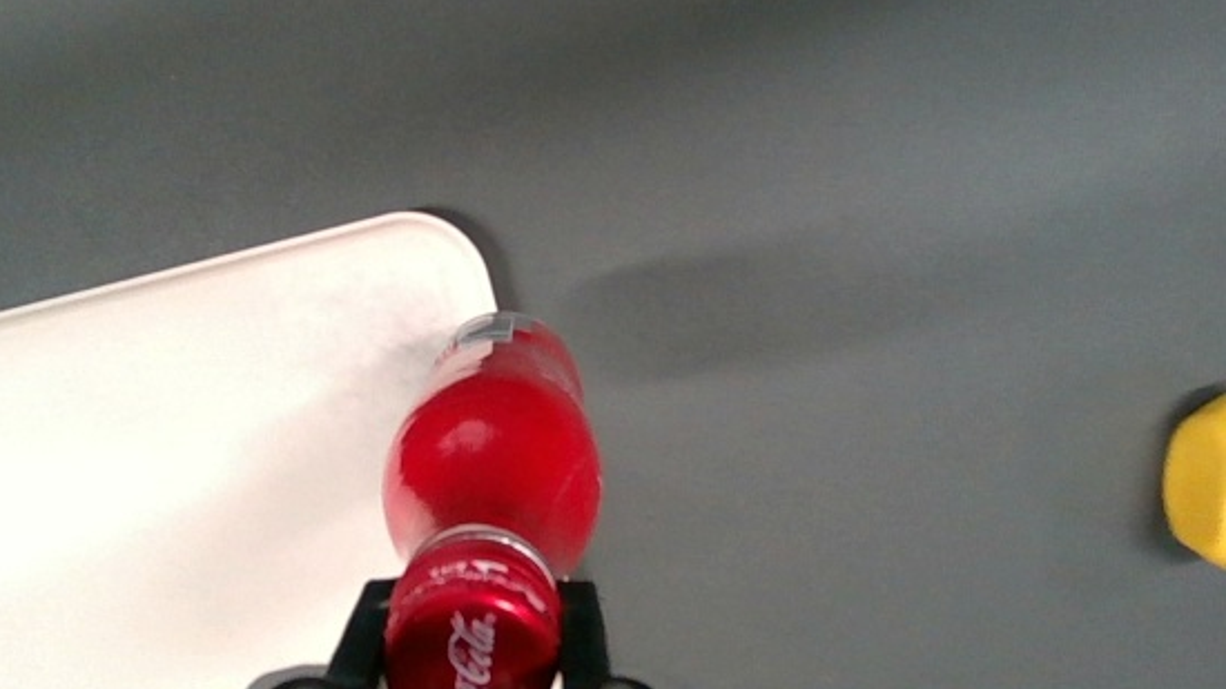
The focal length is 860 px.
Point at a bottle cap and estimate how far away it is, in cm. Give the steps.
Location: (475, 607)
Edges: (386, 634), (558, 634)
Size in pixels = 558 − 386 = 172 px
Real size ≈ 2.5 cm
Depth = focal length × real size / size in pixels = 860 × 2.5 / 172 = 12.5 cm
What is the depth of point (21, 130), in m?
0.361
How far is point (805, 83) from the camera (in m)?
0.351
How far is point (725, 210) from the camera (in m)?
0.364
